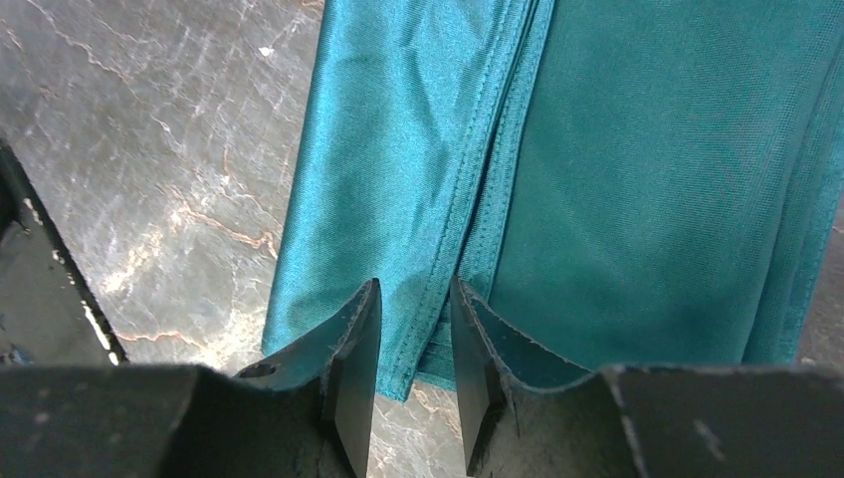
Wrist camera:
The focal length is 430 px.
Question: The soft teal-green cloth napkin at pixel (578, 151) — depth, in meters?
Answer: 0.139 meters

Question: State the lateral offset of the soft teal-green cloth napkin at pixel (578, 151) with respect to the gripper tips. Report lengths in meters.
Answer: right 0.053 meters

